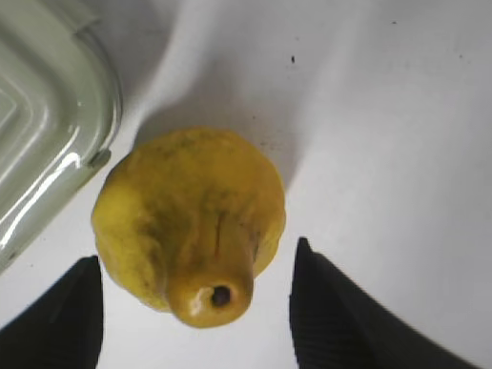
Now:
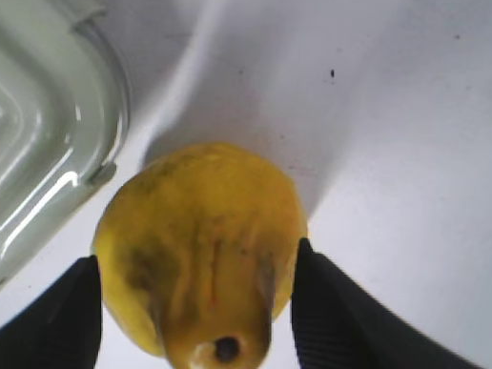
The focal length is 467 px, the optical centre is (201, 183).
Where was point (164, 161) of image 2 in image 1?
[152, 144]
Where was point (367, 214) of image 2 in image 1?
[331, 184]
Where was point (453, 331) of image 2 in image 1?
[408, 284]
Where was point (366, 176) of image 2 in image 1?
[328, 152]
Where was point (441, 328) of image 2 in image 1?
[398, 282]
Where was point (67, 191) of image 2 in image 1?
[71, 172]
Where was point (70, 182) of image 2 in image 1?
[73, 163]
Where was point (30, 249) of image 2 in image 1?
[39, 224]
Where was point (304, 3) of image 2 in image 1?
[269, 2]
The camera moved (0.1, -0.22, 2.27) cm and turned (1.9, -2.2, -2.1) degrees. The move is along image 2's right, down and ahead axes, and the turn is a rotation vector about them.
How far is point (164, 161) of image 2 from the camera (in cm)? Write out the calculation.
In image 1: (152, 144)
Lens distortion: small
With the camera's turn undone = (152, 144) rotated by (-1.9, 2.2, 2.1) degrees = (171, 158)
Shift in x = 171 - 164 = 7 px, too small to triangulate
Depth: about 14.8 cm
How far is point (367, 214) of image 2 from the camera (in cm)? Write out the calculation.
In image 1: (331, 184)
Lens distortion: small
With the camera's turn undone = (331, 184) rotated by (-1.9, 2.2, 2.1) degrees = (350, 205)
Shift in x = 350 - 367 = -17 px
Pixels from centre = 350 - 201 = 149 px
Depth = (focal length * move right - pixels from centre * move ahead) / shift = (467 * 0.1 - 149 * 2.27) / (-17) = (46.7 - 338.23) / (-17) = -291.53 / (-17) = 17.1 cm
